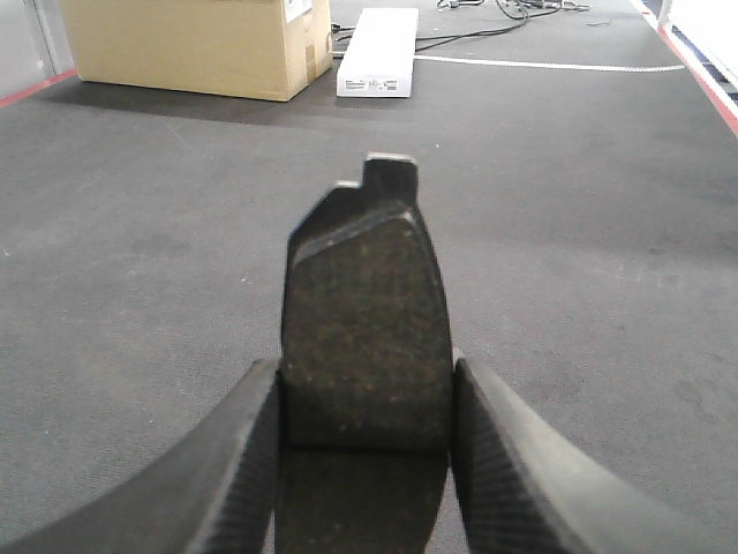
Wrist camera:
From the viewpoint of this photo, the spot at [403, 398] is 11.9 centimeters away.
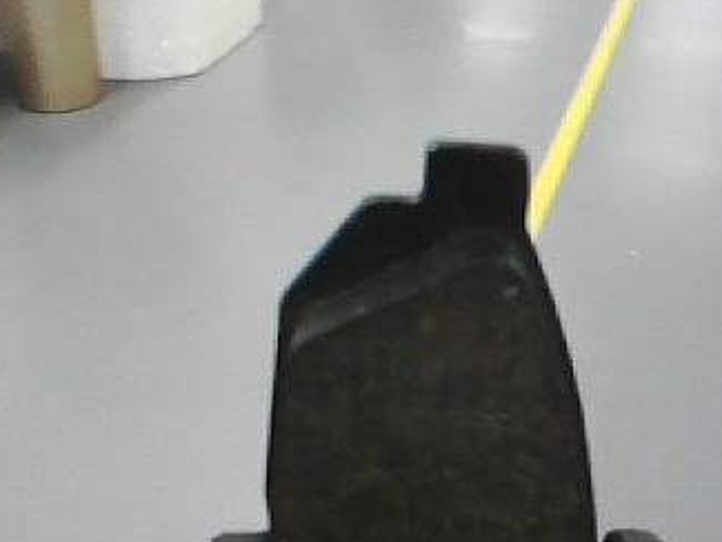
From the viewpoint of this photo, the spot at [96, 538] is 164.3 centimeters away.
